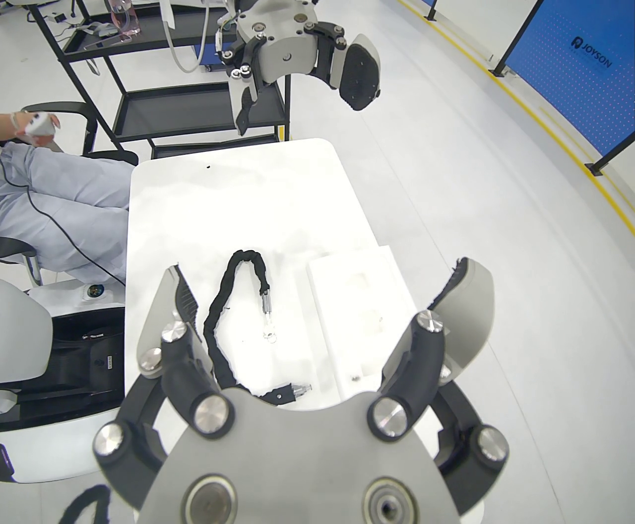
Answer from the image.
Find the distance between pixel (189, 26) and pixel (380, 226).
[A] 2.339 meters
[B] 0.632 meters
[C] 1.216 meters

C

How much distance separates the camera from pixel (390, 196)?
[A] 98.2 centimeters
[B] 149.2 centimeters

B

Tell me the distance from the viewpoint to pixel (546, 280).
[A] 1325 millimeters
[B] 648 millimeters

A

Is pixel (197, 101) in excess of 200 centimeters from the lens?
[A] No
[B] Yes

A

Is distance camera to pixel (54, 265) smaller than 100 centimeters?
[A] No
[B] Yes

B

